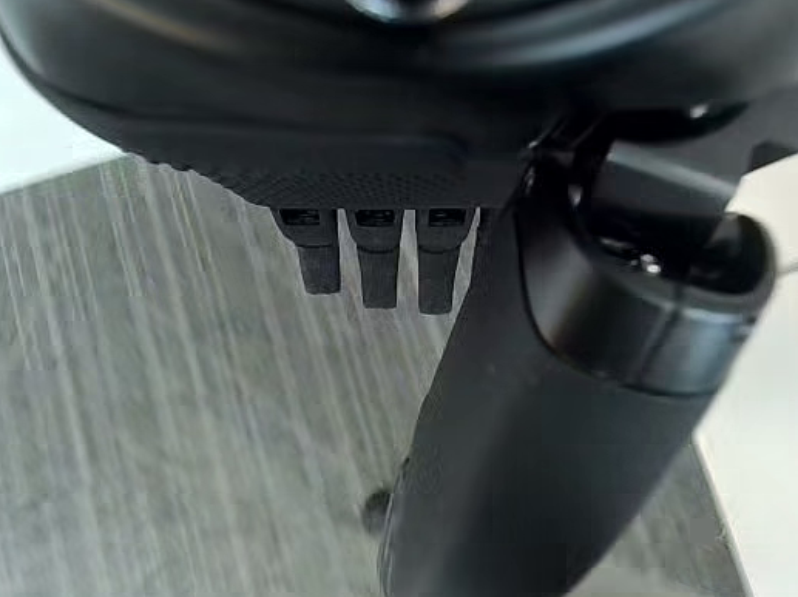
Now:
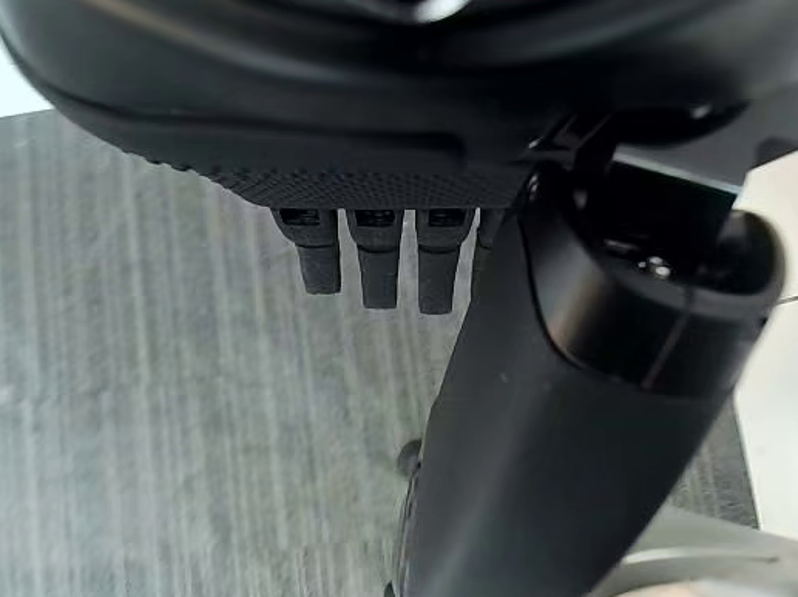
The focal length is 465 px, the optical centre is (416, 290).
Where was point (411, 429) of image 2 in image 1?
[373, 481]
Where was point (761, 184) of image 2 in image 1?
hidden
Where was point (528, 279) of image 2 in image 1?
on the gripper
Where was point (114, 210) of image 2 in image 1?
[31, 307]
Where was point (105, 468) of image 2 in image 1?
[57, 582]
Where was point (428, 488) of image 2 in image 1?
on the gripper
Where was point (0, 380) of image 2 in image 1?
out of view
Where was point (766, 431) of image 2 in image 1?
[714, 424]
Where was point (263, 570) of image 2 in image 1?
out of view
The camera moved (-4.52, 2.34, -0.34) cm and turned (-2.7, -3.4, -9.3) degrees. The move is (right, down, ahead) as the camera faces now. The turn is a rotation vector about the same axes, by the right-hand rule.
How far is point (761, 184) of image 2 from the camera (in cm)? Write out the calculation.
Match in image 1: hidden, so can't triangulate
Depth by eye ≈ 44.2 cm
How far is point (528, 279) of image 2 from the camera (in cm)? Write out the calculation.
Match in image 1: it moves with the camera, so can't triangulate
Depth by eye ≈ 5.9 cm
